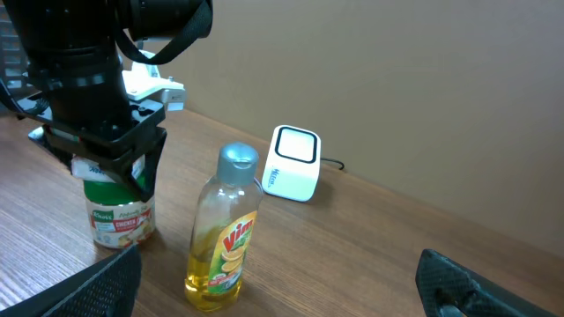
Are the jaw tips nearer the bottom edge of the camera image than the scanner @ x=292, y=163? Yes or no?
Yes

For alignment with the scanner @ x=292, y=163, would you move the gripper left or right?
right

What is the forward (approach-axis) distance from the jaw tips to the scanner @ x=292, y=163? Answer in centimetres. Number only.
34.9

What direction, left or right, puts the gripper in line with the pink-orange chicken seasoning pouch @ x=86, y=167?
left

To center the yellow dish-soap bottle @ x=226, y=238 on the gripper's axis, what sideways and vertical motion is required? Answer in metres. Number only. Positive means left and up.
+0.044, -0.086

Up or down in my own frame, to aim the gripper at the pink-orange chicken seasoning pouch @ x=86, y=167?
down

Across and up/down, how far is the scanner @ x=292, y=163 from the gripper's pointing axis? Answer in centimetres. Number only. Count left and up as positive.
-1.9, -13.1

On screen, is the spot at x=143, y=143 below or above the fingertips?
Above

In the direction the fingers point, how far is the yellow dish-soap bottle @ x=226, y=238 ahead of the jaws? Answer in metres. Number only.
0.114

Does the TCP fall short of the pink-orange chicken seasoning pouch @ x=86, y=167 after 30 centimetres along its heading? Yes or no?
No

